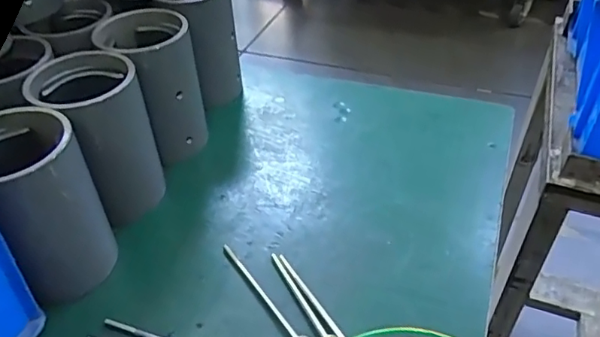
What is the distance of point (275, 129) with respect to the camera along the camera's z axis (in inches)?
21.42

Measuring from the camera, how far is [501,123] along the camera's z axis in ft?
1.73

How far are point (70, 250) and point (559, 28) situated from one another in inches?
27.40

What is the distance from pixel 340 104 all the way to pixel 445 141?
11.9 centimetres

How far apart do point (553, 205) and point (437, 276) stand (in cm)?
22.1

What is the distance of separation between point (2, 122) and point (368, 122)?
1.041 feet

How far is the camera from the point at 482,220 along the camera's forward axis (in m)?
0.44

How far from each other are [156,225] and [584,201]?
16.35 inches

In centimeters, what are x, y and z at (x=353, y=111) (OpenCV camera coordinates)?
(5.5, -5.9, 55.2)

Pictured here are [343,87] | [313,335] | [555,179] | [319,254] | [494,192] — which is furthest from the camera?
[343,87]

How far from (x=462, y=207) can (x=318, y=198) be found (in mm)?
122

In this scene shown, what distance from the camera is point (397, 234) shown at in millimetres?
434

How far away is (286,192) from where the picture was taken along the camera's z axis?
0.47 meters

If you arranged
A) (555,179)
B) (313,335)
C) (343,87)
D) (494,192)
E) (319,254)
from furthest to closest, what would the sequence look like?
(343,87) → (555,179) → (494,192) → (319,254) → (313,335)

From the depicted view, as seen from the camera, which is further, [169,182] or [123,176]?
[169,182]

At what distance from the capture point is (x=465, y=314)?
38.0cm

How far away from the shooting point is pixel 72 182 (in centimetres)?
38.5

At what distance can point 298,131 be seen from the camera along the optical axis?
0.54 m

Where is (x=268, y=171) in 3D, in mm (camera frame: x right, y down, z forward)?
(-30, 2, 498)

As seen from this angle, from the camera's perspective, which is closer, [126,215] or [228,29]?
[126,215]

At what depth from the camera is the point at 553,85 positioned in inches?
25.60

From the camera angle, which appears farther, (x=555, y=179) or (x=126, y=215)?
(x=555, y=179)

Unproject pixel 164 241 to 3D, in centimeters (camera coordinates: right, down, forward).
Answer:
(-11.3, 6.0, 44.9)
